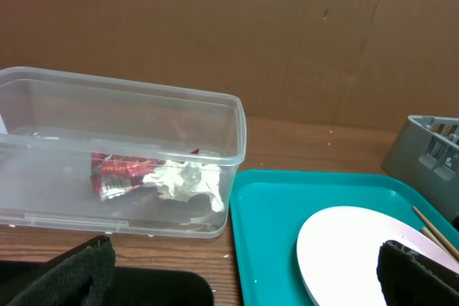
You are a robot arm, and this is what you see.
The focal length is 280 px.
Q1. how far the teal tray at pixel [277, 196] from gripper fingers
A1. About 298 mm.

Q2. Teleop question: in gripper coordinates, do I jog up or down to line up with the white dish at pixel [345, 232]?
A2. Down.

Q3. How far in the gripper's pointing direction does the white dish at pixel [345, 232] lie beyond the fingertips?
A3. About 188 mm.

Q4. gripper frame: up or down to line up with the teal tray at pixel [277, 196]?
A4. Down.

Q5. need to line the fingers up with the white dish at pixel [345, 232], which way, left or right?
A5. Right.

